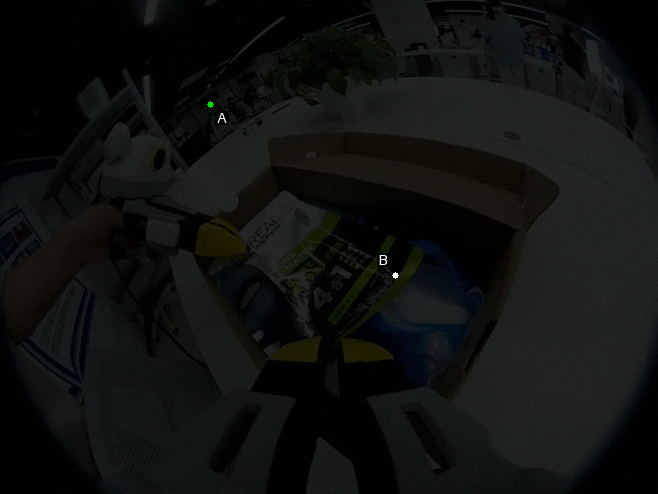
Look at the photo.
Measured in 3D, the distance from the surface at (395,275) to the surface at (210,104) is 689.2 cm.
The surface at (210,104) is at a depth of 455.7 cm.
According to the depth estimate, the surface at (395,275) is 13.6 cm from the camera.
